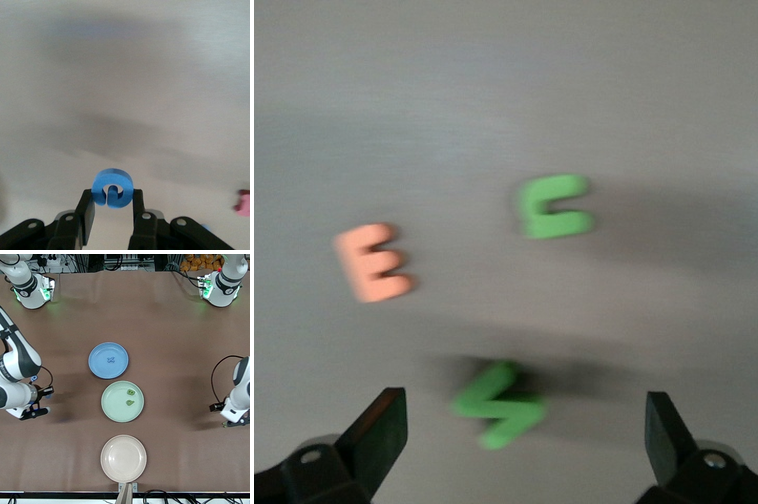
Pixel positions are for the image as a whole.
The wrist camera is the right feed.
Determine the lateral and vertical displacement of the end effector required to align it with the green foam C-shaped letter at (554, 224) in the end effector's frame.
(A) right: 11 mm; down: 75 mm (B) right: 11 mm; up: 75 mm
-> (B)
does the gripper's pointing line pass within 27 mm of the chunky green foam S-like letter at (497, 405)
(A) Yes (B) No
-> (A)
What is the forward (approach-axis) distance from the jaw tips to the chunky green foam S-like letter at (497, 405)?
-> 9 mm.
